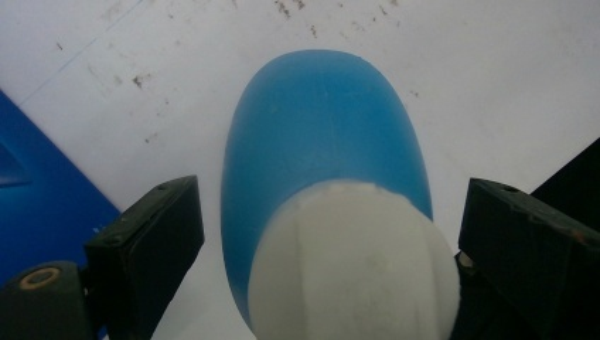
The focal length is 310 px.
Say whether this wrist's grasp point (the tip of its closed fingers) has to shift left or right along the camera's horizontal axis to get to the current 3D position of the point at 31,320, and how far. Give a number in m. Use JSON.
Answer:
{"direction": "left", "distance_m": 0.054}

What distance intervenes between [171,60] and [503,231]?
223 mm

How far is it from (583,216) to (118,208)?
1.212ft

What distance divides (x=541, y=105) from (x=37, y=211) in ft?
1.138

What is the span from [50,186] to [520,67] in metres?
0.337

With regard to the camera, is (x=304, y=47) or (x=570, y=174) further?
(x=570, y=174)

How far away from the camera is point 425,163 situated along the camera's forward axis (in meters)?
0.238

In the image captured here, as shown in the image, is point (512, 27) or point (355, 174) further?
point (512, 27)

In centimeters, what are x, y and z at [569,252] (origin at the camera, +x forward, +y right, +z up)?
(6.1, 5.4, -1.7)

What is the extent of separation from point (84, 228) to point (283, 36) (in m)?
0.182

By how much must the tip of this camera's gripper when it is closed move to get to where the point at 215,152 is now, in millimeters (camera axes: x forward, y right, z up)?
(114, -72, 21)

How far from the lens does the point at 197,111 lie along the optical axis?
0.735ft

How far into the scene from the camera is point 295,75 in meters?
0.075

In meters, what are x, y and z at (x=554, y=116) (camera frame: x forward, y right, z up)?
(0.240, 0.200, 0.042)

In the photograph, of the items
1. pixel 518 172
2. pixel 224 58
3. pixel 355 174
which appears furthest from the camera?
pixel 518 172

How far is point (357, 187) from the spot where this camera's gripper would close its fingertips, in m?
0.064

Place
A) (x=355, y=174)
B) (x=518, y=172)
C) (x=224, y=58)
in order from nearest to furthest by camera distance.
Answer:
(x=355, y=174) → (x=224, y=58) → (x=518, y=172)

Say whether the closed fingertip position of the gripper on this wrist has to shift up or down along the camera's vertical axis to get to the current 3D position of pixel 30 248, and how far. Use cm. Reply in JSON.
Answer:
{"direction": "down", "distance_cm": 3.0}

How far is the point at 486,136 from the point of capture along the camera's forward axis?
239mm

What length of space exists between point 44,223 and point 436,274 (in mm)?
200

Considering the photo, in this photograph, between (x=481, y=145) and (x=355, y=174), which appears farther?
(x=481, y=145)

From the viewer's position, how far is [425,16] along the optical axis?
0.227 meters

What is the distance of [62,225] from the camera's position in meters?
0.173

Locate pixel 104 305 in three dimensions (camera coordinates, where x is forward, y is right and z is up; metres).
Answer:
(0.064, -0.041, -0.028)

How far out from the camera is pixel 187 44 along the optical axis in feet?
0.719

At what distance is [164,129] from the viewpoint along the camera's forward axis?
224mm

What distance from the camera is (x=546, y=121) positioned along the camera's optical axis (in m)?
0.240
